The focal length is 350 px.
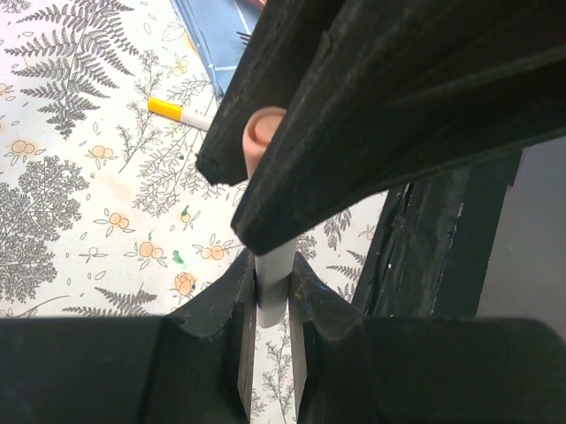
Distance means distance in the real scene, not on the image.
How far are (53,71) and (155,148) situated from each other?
108 millimetres

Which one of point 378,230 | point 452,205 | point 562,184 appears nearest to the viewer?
point 378,230

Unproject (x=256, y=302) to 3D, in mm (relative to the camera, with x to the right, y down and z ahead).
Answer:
(-7, 30, 118)

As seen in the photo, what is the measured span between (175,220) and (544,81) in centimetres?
28.0

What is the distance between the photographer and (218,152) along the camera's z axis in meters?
0.072

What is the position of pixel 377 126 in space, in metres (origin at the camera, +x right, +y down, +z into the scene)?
(0.018, -0.015, 0.060)

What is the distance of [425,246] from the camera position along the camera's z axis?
374 millimetres

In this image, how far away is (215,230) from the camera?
1.034 ft

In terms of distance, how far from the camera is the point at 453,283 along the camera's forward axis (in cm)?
37.6

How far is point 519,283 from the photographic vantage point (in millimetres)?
402

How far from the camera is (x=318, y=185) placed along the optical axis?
6.5cm

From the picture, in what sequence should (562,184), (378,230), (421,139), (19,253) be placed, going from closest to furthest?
(421,139)
(19,253)
(378,230)
(562,184)

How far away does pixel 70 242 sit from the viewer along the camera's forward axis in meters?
0.282

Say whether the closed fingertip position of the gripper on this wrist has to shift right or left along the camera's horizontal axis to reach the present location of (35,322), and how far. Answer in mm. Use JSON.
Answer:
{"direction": "left", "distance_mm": 22}

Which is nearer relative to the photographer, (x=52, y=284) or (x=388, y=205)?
(x=52, y=284)

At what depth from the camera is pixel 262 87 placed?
0.207ft

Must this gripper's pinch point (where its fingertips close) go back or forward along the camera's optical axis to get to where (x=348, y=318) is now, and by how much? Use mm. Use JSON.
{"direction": "back", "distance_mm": 73}

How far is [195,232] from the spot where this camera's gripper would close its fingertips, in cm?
17.6

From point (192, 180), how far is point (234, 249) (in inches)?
2.91

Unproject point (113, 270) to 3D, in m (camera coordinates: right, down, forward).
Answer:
(-0.135, 0.046, 0.288)

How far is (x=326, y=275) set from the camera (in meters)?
0.338

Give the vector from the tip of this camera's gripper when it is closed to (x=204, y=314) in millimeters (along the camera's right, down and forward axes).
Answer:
(-15, 5, -71)

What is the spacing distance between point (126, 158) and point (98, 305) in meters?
0.126

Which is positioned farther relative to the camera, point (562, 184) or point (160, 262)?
point (562, 184)

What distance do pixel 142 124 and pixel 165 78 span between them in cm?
5.2

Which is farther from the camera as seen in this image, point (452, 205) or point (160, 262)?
point (452, 205)
